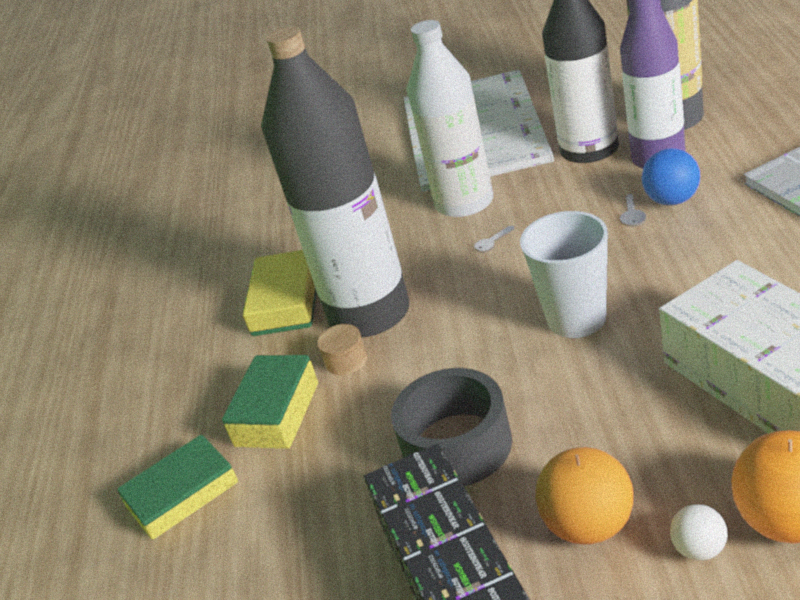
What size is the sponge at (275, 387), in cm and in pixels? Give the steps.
Physical size ~ 9.6 cm
Opposite edges: (250, 446), (290, 355)
Size in the image = sqrt((290 - 250)**2 + (446 - 355)**2) = 99 px
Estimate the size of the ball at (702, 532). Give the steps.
Physical size ~ 3.9 cm
Opposite edges: (670, 532), (726, 532)
Size in the image = 726 - 670 = 56 px
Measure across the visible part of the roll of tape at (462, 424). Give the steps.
Physical size ~ 9.2 cm
Opposite edges: (398, 441), (506, 414)
Size in the image = sqrt((506 - 398)**2 + (441 - 414)**2) = 111 px
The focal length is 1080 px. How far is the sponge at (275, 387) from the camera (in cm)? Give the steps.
Depth = focal length * physical size / size in the image = 1080 * 9.6 / 99 = 104.7 cm
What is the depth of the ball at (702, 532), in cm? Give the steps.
Depth = focal length * physical size / size in the image = 1080 * 3.9 / 56 = 75.2 cm
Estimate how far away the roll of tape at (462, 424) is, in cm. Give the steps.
Depth = focal length * physical size / size in the image = 1080 * 9.2 / 111 = 89.5 cm
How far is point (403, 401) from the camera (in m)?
0.926
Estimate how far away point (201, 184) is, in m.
1.411
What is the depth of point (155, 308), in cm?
120.8
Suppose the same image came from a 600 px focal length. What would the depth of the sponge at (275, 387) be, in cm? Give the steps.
Depth = focal length * physical size / size in the image = 600 * 9.6 / 99 = 58.2 cm
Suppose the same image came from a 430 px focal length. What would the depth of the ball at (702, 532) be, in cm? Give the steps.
Depth = focal length * physical size / size in the image = 430 * 3.9 / 56 = 29.9 cm
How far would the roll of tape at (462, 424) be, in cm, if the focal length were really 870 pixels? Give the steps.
Depth = focal length * physical size / size in the image = 870 * 9.2 / 111 = 72.1 cm
